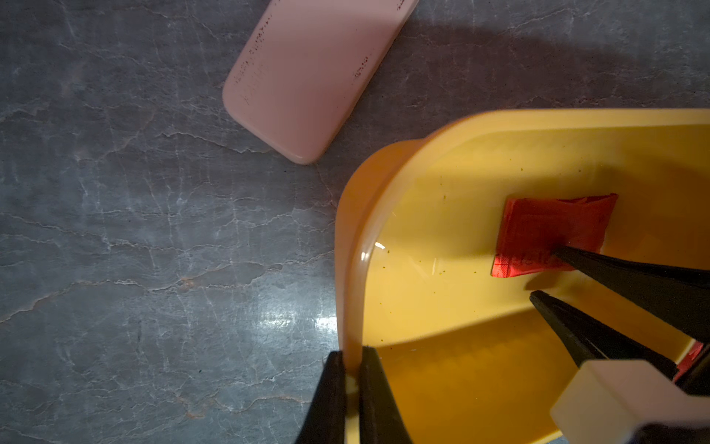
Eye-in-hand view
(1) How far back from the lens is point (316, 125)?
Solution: 15.2 cm
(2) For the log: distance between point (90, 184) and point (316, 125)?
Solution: 15.9 cm
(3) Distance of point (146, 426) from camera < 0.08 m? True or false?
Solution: false
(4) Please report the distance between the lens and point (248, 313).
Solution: 18.8 cm
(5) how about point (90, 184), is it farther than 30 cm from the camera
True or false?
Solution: false
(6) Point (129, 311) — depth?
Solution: 17.9 cm
